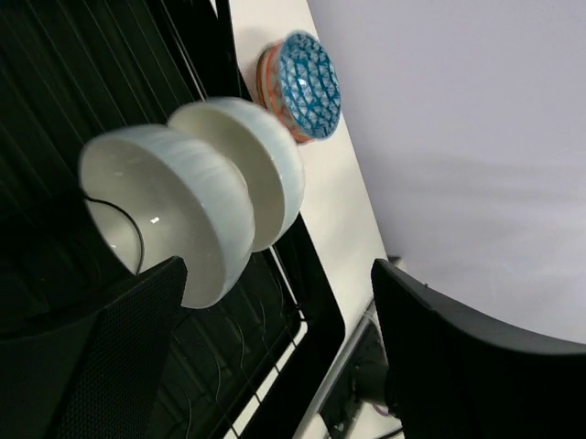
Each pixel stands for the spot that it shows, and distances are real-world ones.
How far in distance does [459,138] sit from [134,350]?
2.038 feet

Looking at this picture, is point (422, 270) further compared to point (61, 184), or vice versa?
point (422, 270)

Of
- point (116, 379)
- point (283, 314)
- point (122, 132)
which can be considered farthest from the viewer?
point (283, 314)

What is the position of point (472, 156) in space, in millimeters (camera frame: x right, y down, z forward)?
(306, -110, 603)

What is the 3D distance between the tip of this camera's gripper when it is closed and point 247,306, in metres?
0.239

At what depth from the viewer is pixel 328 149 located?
0.585 meters

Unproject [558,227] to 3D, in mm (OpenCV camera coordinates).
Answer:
(443, 9, 587)

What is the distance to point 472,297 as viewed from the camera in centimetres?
73.4

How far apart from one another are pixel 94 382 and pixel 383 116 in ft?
2.109

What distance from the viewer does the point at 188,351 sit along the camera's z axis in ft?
1.037

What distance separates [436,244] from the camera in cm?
71.6

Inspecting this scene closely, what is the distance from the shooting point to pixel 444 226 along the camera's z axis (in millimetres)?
688

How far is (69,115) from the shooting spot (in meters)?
0.251

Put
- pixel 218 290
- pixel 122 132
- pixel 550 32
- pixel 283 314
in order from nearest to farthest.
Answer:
pixel 122 132, pixel 218 290, pixel 283 314, pixel 550 32

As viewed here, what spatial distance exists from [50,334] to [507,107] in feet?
2.095

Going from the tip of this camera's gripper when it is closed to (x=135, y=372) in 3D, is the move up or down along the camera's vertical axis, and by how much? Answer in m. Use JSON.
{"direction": "down", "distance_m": 0.026}

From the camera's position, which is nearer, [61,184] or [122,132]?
[122,132]

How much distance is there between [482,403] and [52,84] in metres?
0.297

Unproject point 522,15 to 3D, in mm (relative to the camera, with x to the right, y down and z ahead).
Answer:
(316, -283, 485)

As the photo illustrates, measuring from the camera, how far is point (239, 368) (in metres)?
0.358

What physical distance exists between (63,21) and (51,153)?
0.313 feet

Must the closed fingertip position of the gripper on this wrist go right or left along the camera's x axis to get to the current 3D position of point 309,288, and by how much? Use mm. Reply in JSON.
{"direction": "right", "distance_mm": 24}

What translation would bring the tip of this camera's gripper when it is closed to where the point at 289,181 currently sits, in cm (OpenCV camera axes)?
(0.5, -4.4, 8.6)

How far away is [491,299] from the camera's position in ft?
2.343

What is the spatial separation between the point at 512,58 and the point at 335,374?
53.0cm

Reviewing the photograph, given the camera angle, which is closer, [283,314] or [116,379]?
[116,379]

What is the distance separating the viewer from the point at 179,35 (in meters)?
0.299
